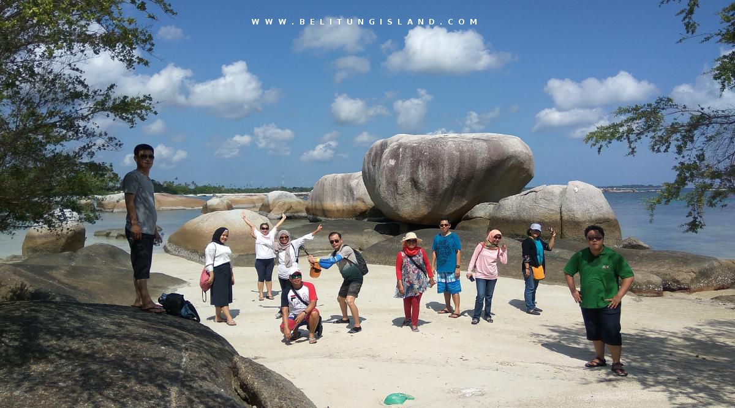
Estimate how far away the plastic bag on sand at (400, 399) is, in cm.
543.4
